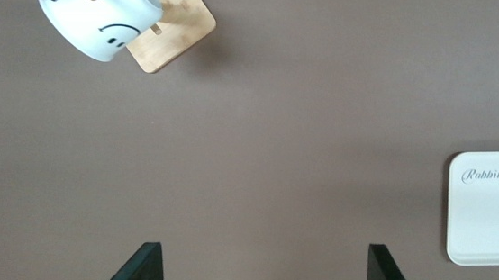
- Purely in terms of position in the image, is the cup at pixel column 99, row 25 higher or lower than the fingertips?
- The cup at pixel column 99, row 25 is higher in the image.
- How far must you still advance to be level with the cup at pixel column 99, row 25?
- The remaining forward travel before the fingers are even with the cup at pixel column 99, row 25 is 20 centimetres.
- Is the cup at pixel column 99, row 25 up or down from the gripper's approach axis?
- To aim directly at the cup at pixel column 99, row 25, the end effector must shift, in its own frame, up.
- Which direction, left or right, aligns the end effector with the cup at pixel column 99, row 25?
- To reach the cup at pixel column 99, row 25, the hand has to go left.
